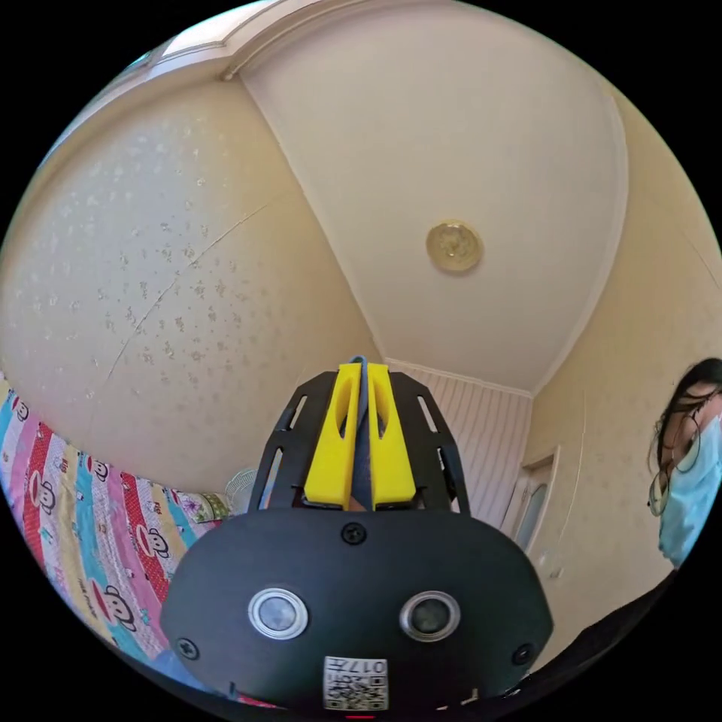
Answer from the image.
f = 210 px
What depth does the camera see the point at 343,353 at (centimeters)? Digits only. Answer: 291.6
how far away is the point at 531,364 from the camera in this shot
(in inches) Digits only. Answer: 90.9
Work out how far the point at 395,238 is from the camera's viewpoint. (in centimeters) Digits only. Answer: 184.9
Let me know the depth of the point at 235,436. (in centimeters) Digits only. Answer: 174.2
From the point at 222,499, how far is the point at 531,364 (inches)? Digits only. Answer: 153.4
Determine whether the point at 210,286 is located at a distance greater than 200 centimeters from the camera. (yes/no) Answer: No.
